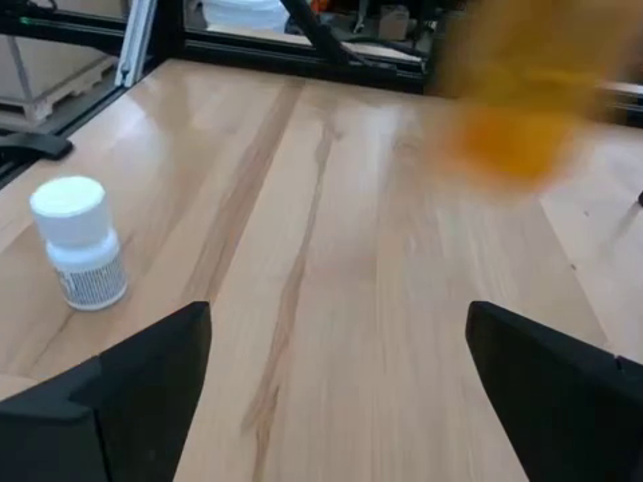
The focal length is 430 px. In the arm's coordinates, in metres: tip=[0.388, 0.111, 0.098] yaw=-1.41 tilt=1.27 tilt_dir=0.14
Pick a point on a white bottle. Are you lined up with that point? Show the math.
White bottle: at (70, 200)
Spot straight below the gripper: below the image
Error right in the image ~ -0.117 m
Error up in the image ~ 0.098 m
Image right, in the arm's axes = (cos(yaw), sin(yaw)) = (cos(-1.41), sin(-1.41)) = (0.160, -0.987)
Image up, in the arm's axes = (-sin(yaw), cos(yaw)) = (0.987, 0.160)
Move = error right * image right + error up * image up = -0.117 * (0.160, -0.987) + 0.098 * (0.987, 0.160) = (0.078, 0.131) m
Goal = tip + move = (0.388, 0.111) + (0.078, 0.131) = (0.466, 0.242) m
Distance to move = sqrt(0.078**2 + 0.131**2) = 0.152 m
Lined up (within 0.02 m)? 0.152 >= 0.02, so no
